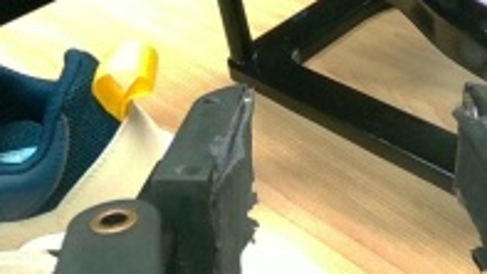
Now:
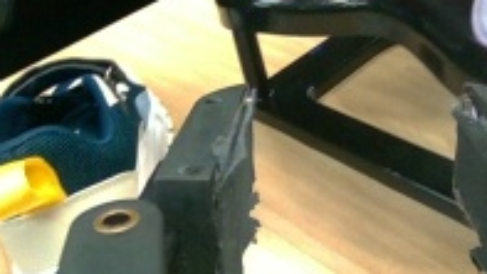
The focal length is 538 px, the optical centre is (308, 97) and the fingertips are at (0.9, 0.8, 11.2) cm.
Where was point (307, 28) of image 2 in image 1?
out of view
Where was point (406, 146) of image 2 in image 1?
[393, 113]
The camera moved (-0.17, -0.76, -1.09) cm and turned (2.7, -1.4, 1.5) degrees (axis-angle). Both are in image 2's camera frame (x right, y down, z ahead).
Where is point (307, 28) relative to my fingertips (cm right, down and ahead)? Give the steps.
In image 1: out of view, so can't triangulate
Depth ≈ 27.8 cm
Right of the camera = (x - centre x) · depth / focal length = (307 - 308) · 27.8 / 538 = -0.1 cm
Down from the camera = (y - centre y) · depth / focal length = (28 - 97) · 27.8 / 538 = -3.6 cm
Offset = (right, down, depth) - fingertips = (-0.1, -3.6, 27.8) - (0.9, 0.8, 11.2) = (-1.0, -4.4, 16.6) cm
Between the fingers? no
